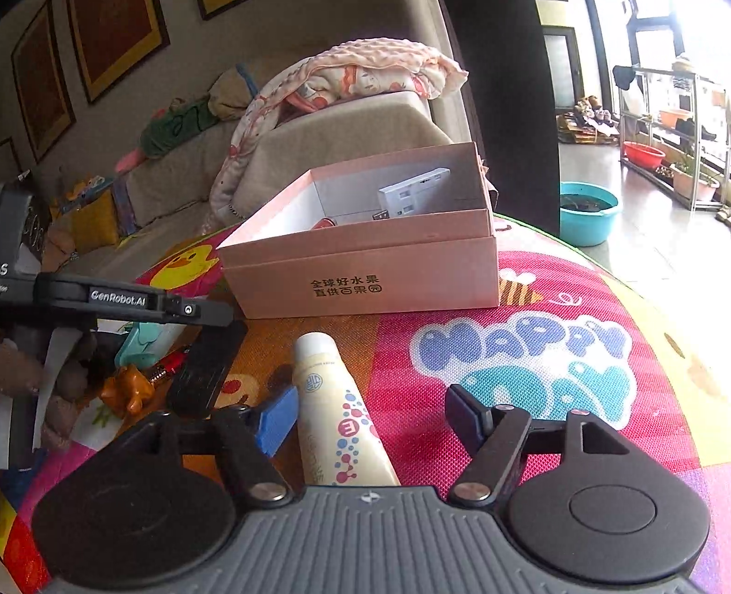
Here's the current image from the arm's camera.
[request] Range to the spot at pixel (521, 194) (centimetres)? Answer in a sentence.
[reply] The depth is 97.7 centimeters.
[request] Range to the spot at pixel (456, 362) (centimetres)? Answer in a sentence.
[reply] The depth is 18.8 centimeters.
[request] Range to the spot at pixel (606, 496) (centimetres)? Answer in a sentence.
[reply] The depth is 4.5 centimeters.
